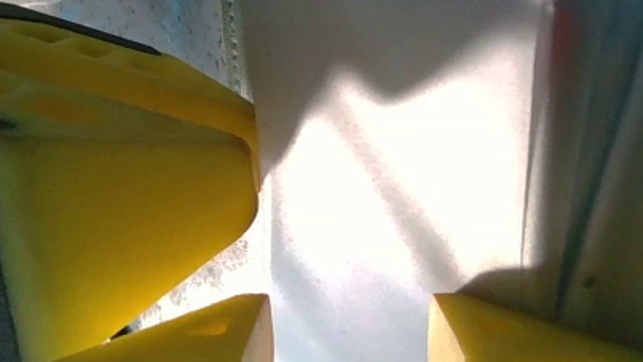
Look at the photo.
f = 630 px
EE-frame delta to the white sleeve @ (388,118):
0.005 m right, 0.030 m up, 0.009 m forward
